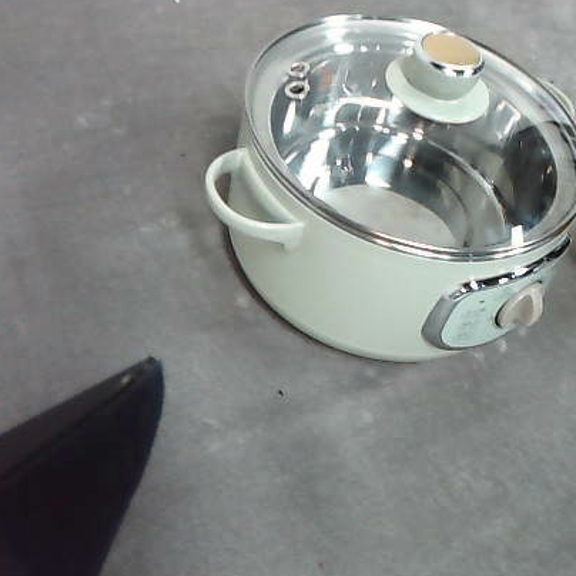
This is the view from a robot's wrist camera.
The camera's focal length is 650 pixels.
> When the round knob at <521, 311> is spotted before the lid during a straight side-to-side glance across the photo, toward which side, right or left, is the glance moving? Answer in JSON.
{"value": "left"}
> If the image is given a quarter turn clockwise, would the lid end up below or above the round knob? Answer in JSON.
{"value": "above"}
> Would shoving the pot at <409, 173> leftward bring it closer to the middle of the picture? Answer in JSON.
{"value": "yes"}
